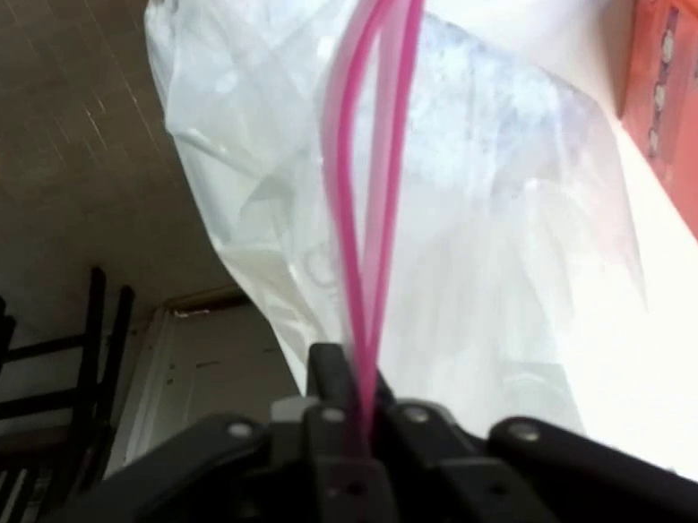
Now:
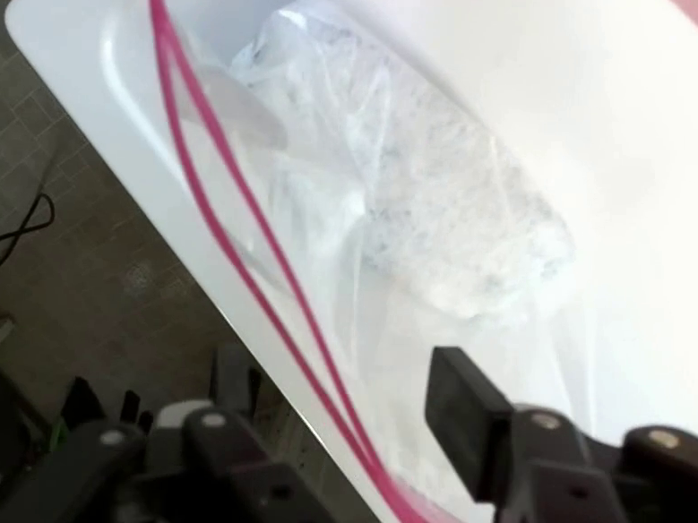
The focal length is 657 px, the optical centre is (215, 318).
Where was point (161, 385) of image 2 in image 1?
[31, 292]
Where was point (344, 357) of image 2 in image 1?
hidden
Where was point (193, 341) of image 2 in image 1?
[72, 254]
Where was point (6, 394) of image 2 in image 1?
out of view
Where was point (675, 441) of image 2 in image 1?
on the gripper
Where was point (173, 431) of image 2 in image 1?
on the gripper
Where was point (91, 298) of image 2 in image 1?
out of view
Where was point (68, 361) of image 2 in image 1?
out of view
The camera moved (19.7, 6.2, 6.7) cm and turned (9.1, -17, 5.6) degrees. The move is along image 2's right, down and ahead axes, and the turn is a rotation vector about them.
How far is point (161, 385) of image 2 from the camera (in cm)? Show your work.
Match in image 1: (31, 292)
Lens distortion: small
Corrected for the turn = (31, 292) rotated by (-9.1, 17, -5.6) degrees = (233, 405)
Shift in x = 233 - 161 = 72 px
Pixels from centre = 233 - 215 = 18 px
Depth = (focal length · move right - pixels from centre · move ahead) / shift = (657 · 19.7 - 18 · 6.7) / 72 = (12942.9 - 120.6) / 72 = 12822.3 / 72 = 178.1 cm
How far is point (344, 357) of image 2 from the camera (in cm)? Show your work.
Match in image 1: hidden, so can't triangulate
Depth ≈ 43.3 cm
